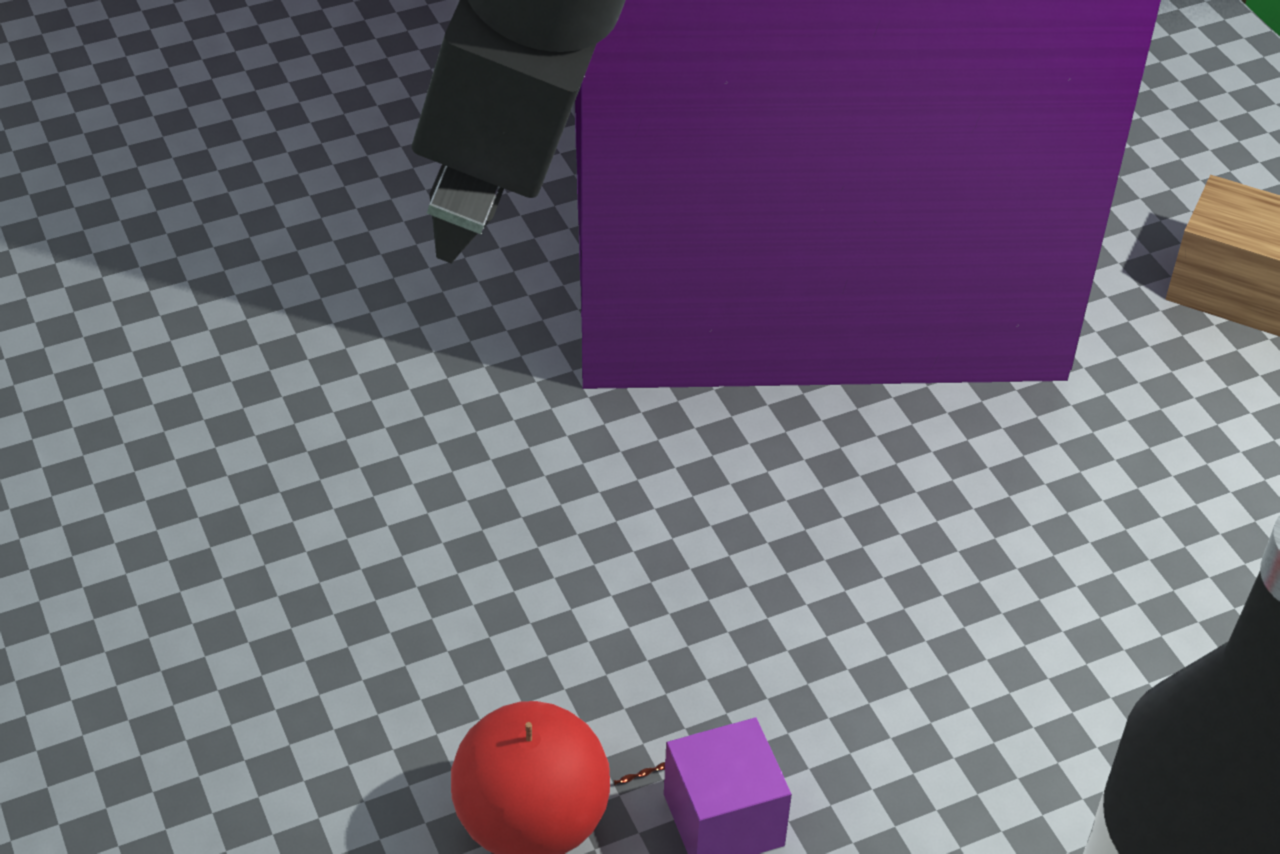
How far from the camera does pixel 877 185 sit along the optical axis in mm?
983

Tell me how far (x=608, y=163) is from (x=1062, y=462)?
27.6 cm

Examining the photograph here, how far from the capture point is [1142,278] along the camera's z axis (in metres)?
1.14

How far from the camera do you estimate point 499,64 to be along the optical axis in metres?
0.71

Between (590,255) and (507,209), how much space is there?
172mm

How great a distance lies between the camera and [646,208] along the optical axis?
0.99 meters

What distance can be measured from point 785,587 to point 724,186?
0.623 feet

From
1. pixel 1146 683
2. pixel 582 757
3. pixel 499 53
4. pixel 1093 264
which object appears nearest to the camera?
pixel 499 53

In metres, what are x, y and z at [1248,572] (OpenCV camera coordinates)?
(0.290, 0.069, 1.001)

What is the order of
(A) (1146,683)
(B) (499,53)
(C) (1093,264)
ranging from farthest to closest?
(C) (1093,264)
(A) (1146,683)
(B) (499,53)

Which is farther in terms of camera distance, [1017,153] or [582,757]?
[1017,153]

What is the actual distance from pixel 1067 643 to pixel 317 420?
1.258 feet

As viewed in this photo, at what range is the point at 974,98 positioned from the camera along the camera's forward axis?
0.95m

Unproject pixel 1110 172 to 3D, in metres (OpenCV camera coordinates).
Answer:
(0.220, -0.119, 0.983)

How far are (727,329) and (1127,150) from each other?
31.0cm

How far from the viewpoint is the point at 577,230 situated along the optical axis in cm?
115.7

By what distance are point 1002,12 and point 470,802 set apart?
40.7 centimetres

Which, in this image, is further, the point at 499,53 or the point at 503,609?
the point at 503,609

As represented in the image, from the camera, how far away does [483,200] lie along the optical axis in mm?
758

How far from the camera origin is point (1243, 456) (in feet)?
3.45

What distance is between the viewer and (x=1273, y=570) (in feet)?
2.04

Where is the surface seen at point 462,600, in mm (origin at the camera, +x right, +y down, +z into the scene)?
(-83, 81, 980)
